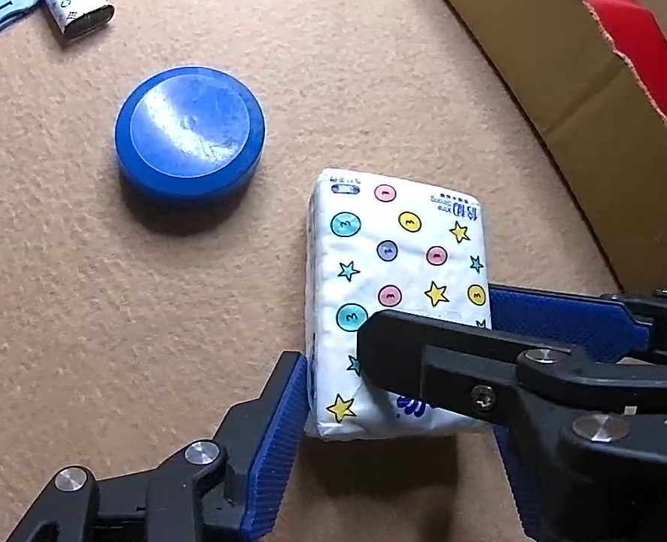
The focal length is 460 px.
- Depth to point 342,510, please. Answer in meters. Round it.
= 0.13
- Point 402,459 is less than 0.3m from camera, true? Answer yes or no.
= Yes
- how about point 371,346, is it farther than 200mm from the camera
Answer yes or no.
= No
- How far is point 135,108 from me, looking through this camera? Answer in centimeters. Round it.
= 13
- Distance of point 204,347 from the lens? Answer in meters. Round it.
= 0.13
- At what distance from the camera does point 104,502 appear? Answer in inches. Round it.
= 3
